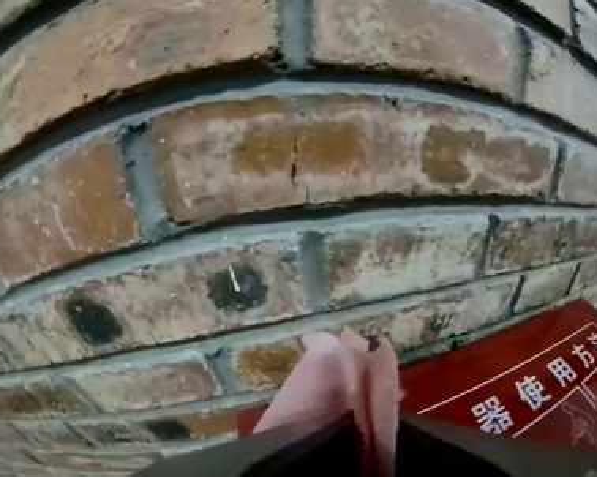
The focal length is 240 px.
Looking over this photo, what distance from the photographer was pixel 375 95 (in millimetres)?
95

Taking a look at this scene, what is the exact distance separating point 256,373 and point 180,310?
0.211ft

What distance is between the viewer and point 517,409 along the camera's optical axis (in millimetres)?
78

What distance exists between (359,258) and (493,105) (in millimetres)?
112

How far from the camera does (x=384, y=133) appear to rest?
101 millimetres

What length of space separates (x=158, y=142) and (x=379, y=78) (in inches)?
3.61

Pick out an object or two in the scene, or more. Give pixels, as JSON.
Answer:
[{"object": "pink cloth", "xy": [346, 386]}]

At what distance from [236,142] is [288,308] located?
0.08 meters

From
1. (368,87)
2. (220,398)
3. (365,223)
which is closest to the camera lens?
(368,87)

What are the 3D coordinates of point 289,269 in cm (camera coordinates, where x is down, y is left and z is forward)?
(1.5, 0.4, 11.9)

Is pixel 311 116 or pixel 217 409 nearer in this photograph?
pixel 311 116

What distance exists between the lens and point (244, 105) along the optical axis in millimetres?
93

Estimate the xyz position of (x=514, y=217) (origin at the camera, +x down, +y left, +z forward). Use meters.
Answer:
(-0.023, -0.142, 0.123)

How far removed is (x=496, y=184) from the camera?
114 millimetres

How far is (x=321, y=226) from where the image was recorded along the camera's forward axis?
114 millimetres

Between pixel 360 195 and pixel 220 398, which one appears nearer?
pixel 360 195

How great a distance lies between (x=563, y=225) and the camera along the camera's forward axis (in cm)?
13.0

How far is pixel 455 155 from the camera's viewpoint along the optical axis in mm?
107
